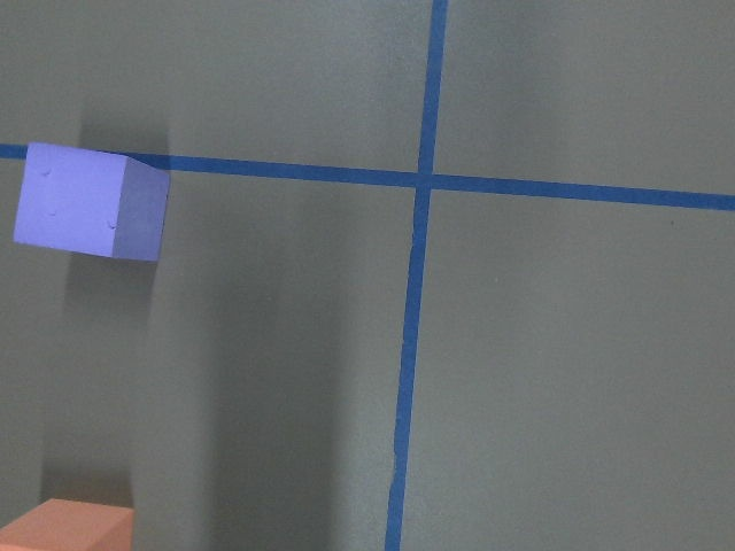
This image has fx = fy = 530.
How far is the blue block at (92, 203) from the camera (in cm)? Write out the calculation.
Actual size ≈ 5.9 cm
Edge pixels: (85, 253), (100, 152)
Size in the image = √((100 - 85)² + (253 - 152)²) = 102 px
Distance = focal length · actual size / size in the image = 530 · 5.9 / 102 = 30.7 cm
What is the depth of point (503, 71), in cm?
35.3
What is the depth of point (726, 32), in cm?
34.5
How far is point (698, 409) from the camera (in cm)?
34.2
